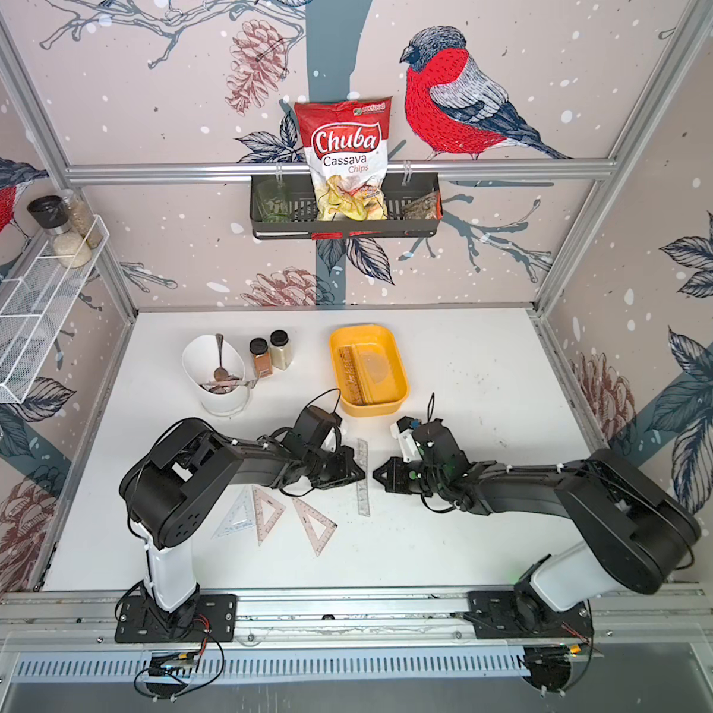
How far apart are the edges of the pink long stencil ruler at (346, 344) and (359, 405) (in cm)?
17.5
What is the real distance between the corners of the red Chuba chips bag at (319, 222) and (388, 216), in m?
0.143
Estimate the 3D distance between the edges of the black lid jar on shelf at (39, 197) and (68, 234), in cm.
8.4
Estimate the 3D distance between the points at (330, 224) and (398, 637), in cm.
77.0
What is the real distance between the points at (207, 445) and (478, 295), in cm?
97.2
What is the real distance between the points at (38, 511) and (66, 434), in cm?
17.8
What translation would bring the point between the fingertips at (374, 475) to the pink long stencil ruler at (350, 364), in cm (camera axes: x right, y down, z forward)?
-3.3, -22.4, 18.7
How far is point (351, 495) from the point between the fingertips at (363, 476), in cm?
4.5
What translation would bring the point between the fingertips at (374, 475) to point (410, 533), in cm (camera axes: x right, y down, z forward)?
6.2, 9.5, -6.2
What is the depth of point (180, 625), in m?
0.656
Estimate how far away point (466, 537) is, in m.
0.836
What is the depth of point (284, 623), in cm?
74.8
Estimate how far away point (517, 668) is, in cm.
70.1
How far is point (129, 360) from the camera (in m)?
1.138
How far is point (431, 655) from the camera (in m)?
0.713
